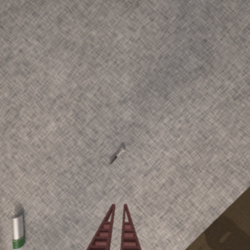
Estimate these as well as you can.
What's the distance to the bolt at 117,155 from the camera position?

29.0 centimeters

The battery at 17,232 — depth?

29.4 centimeters

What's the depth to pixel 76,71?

30.2 centimeters

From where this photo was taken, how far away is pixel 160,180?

29.2 centimeters

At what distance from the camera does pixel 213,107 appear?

28.5 centimeters

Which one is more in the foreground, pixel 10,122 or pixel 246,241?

Pixel 10,122

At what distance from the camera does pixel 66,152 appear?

30.4 centimeters

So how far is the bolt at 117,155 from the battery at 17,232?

23.8 centimeters

